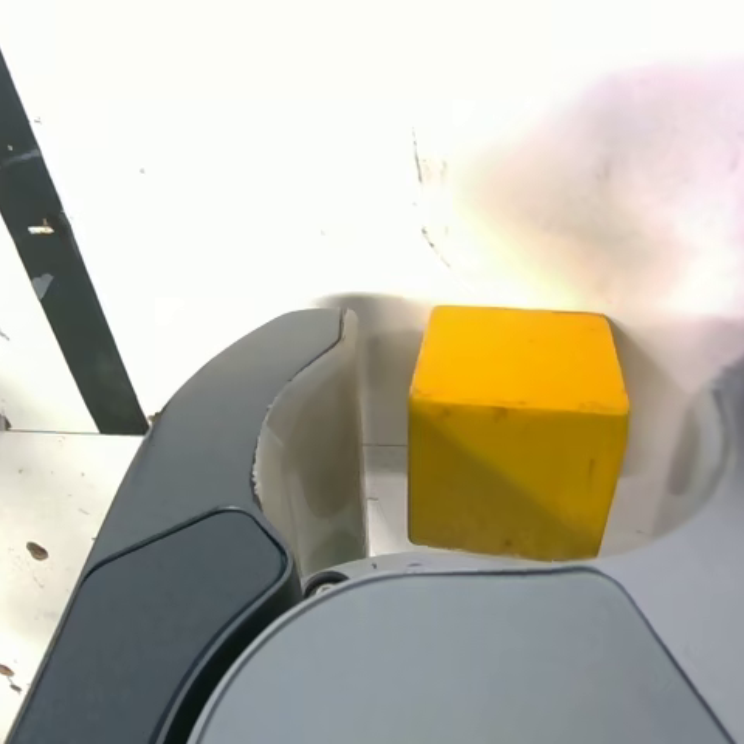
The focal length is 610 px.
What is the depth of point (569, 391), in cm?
11.2
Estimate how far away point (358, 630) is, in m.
0.06
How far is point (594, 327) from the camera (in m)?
0.13
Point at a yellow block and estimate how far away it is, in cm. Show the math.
Position in the image: (516, 399)
Edge pixels: (409, 427), (625, 440)
Span in the image = √((625 − 409)² + (440 − 427)²) = 216 px
Physical span ≈ 3.9 cm
Distance = focal length × physical span ÷ span in the image = 610 × 3.9 ÷ 216 = 11.0 cm
